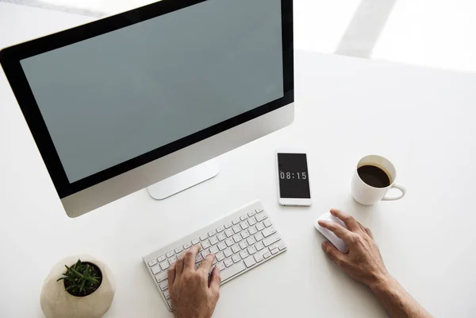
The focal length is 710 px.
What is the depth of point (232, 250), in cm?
146.3
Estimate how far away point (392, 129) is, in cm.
167.7
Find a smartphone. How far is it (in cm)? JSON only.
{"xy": [293, 178], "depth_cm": 157.8}
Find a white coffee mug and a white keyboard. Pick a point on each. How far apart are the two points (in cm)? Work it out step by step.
White coffee mug: at (373, 191), depth: about 149.2 cm
White keyboard: at (226, 246), depth: about 146.8 cm
Difference in the image plane: about 32.7 cm
Depth difference = 149.2 - 146.8 = 2.4 cm
Distance = sqrt(difference in the image plane^2 + depth difference^2) = sqrt(32.7^2 + 2.4^2) = 32.8 cm
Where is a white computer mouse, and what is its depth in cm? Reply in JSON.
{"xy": [329, 233], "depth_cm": 148.7}
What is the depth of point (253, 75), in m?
1.422
